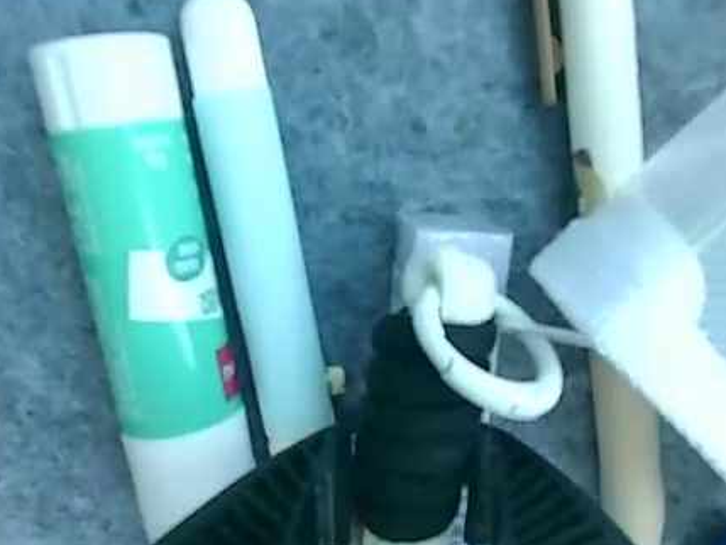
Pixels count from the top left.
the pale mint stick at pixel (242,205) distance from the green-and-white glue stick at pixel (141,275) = 1.8 cm
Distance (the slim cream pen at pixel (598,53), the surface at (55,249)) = 9.2 cm
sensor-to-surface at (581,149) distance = 11.5 cm
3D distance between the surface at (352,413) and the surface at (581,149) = 5.8 cm
